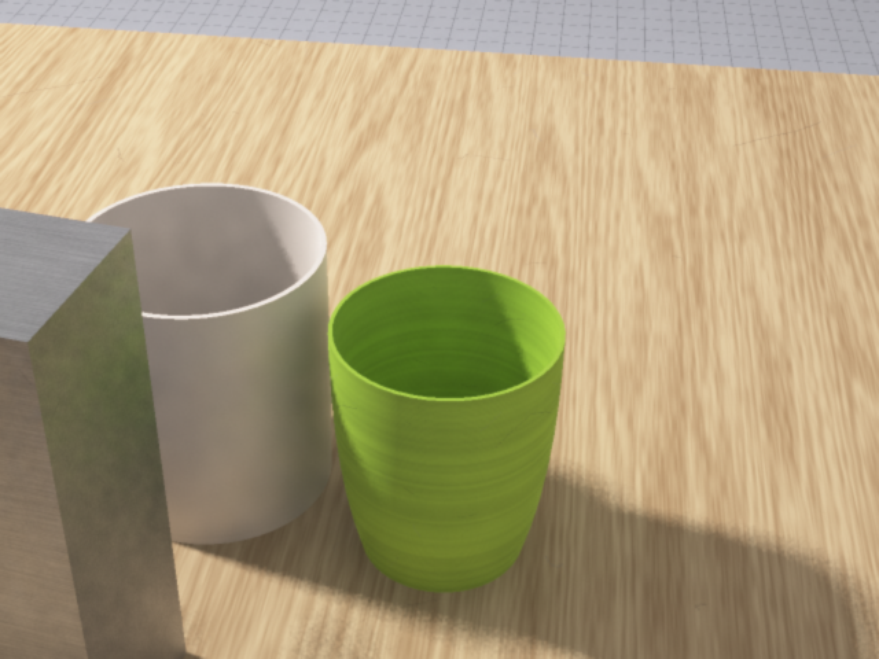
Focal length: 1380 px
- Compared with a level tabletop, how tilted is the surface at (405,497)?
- 85°
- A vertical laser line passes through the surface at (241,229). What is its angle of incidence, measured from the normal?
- 90°
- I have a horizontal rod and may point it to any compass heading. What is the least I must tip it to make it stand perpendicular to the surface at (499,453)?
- 2°
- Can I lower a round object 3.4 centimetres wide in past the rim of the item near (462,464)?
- yes
